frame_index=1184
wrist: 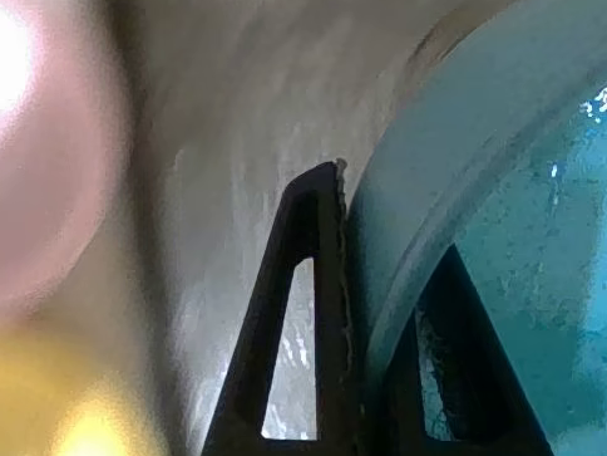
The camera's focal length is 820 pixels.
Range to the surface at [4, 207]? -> 31.9 cm
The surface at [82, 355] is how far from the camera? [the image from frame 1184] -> 31.4 cm
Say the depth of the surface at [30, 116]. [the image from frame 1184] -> 32.2 cm
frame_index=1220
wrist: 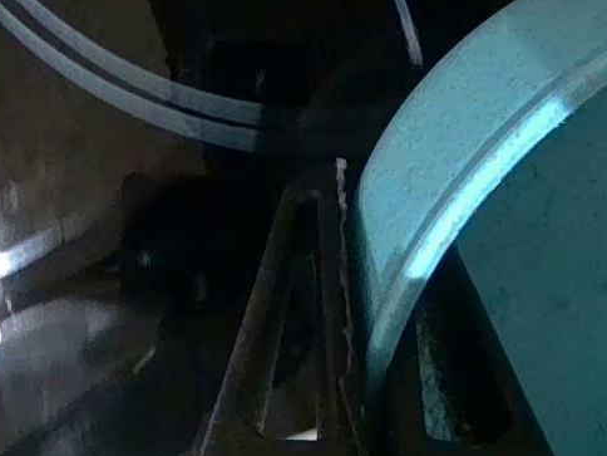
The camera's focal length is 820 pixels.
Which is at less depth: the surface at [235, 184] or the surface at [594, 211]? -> the surface at [594, 211]
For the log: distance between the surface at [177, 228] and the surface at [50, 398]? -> 5.5 cm
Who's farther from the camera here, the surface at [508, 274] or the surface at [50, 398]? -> the surface at [50, 398]
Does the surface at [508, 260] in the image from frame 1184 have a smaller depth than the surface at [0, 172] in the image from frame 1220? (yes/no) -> yes
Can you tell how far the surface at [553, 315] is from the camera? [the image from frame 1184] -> 16.5 cm
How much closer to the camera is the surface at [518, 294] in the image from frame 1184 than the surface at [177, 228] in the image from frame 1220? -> 4.4 cm
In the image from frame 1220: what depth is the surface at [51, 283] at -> 20.4 cm
